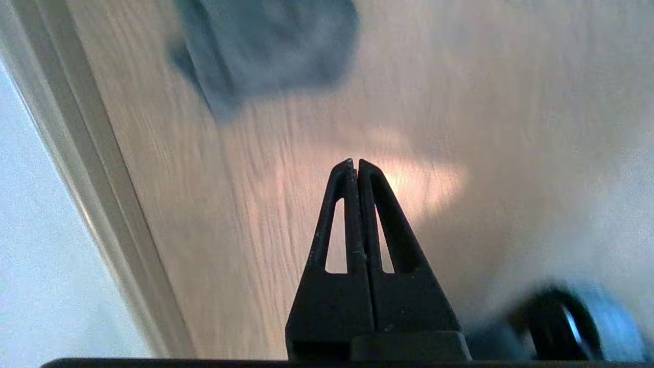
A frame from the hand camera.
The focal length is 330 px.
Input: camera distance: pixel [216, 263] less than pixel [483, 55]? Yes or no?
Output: No
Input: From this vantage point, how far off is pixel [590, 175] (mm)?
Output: Close to 406 millimetres.
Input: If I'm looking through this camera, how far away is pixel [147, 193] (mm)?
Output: It's roughly 408 millimetres from the lens.
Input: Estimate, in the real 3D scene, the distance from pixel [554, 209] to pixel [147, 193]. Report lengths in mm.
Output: I'd say 519 millimetres.
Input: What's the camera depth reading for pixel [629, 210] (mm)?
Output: The camera is 435 millimetres from pixel [629, 210].
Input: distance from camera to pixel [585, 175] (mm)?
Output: Looks like 406 millimetres.
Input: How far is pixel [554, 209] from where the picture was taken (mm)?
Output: The depth is 434 millimetres.
